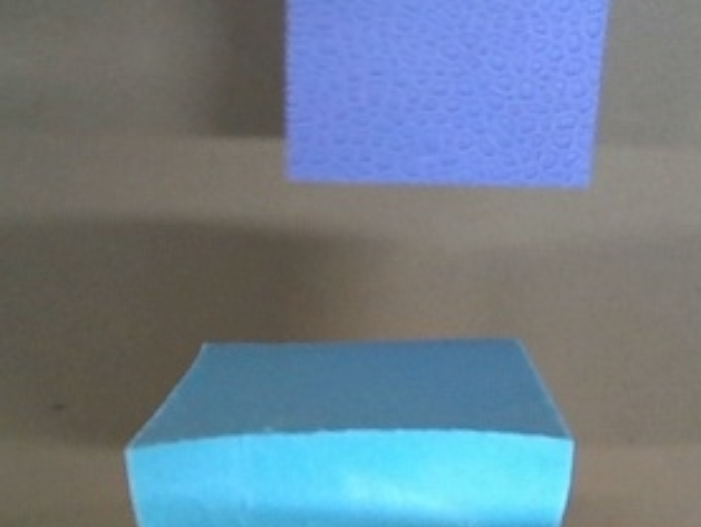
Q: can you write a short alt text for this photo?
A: a purple-blue textured piece at the top and a light blue block at the bottom, against a plain brown background.
Q: Give an estimate of the distance between the purple block at pixel (452, 23) and the surface at (313, 394). [m]
A: 0.072 metres
Q: I'd like the distance from the camera to the surface at (427, 440). [m]
A: 0.129 metres
Q: Which one is more distant from the lens: the surface at (84, 104) or the purple block at pixel (452, 23)?
A: the surface at (84, 104)
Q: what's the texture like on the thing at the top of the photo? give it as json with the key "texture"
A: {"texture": "bumpy, pebbled pattern of small rounded cells"}
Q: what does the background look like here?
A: it's a plain brownish-tan surface with some soft shadows across it.
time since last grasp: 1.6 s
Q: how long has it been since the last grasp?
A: 1.6 s
Q: Where along the depth axis is the surface at (13, 392), counting from the camera? [m]
A: 0.277 metres
